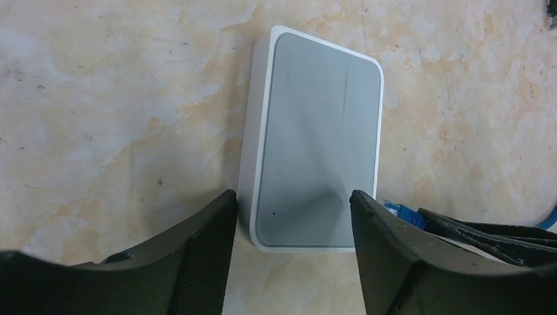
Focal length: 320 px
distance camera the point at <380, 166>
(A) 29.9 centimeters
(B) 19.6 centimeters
B
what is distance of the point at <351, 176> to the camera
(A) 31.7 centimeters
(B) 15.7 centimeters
B
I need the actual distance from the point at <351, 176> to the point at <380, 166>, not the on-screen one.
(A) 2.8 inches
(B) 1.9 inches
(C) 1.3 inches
B
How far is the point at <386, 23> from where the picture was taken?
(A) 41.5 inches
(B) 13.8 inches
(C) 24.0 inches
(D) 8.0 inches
D
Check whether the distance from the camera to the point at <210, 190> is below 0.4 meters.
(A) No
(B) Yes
B
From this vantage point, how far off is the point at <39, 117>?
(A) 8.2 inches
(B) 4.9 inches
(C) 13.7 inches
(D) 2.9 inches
B
